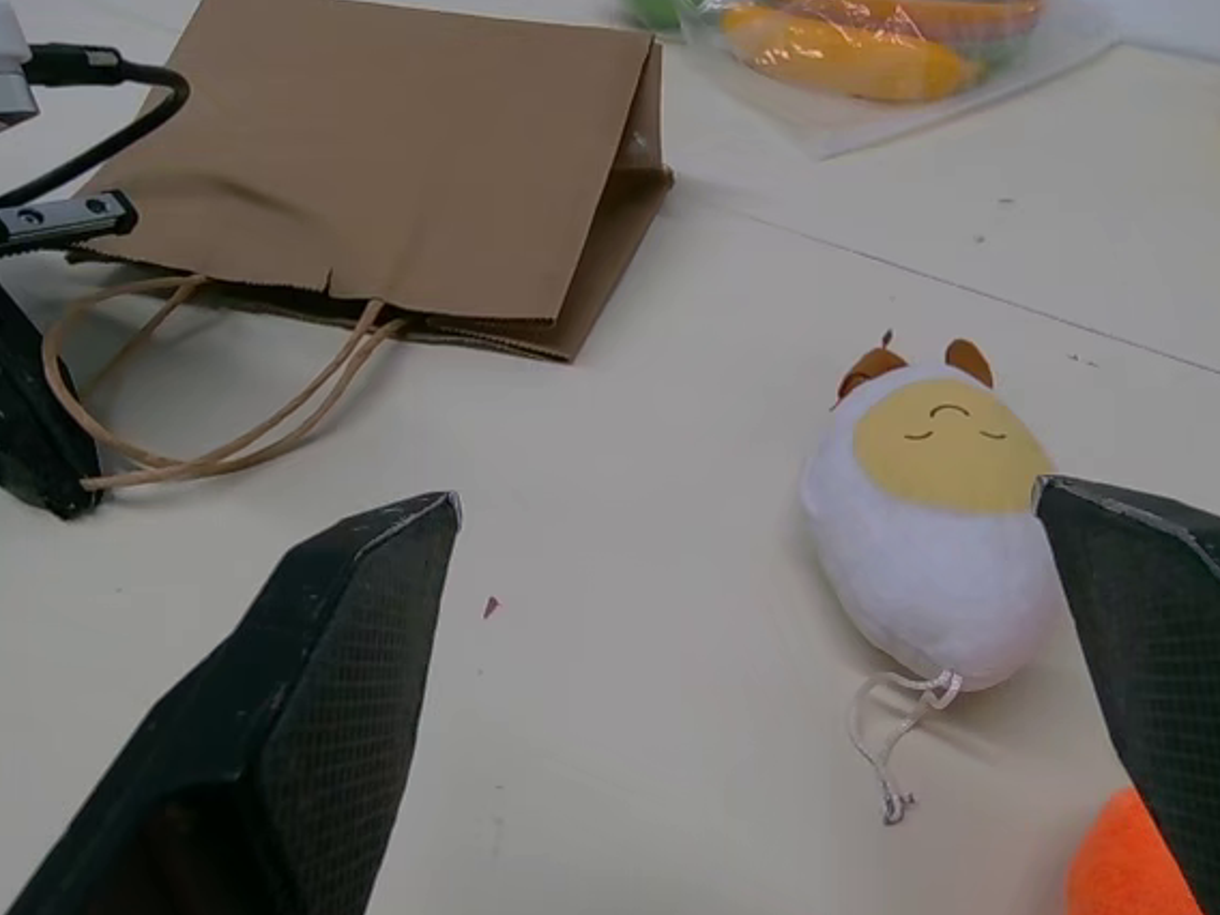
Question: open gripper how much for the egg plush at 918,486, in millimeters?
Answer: About 59 millimeters.

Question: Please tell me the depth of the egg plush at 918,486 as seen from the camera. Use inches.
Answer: About 7.6 inches.

